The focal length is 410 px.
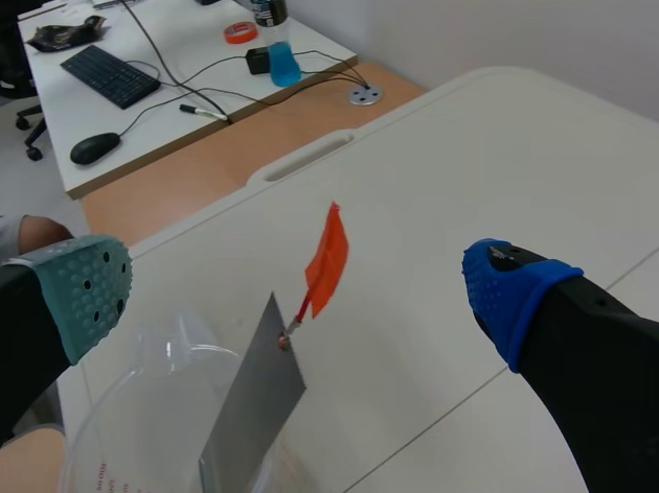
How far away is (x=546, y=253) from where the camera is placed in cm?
30.4

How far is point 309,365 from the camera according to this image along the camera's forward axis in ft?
0.92

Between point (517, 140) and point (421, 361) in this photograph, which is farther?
point (517, 140)

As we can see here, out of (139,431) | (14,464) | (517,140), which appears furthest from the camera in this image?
(14,464)

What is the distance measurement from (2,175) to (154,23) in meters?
1.53

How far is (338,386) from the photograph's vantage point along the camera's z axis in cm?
26.8

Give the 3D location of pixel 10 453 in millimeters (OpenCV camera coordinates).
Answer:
(-384, 251, 495)

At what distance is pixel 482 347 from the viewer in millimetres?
268

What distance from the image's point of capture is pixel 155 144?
0.84 m

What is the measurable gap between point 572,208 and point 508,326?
0.922 ft

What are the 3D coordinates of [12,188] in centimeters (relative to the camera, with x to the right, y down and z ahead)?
(-161.1, -29.5, 207.1)

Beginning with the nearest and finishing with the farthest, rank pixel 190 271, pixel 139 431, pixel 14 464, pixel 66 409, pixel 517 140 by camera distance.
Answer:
pixel 139 431
pixel 66 409
pixel 190 271
pixel 517 140
pixel 14 464

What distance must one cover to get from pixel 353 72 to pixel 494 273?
2.974 ft

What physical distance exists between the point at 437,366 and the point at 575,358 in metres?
0.20

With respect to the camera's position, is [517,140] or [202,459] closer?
[202,459]

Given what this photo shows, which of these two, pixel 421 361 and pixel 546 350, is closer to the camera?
pixel 546 350

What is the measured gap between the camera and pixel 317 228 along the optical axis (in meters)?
0.35

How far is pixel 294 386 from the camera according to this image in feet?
0.47

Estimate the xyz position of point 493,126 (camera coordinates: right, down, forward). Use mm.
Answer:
(162, -118, 400)

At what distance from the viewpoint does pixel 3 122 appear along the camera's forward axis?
2.52m

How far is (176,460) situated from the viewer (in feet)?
0.83

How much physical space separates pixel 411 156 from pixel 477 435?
9.91 inches

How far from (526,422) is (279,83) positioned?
84.8 cm
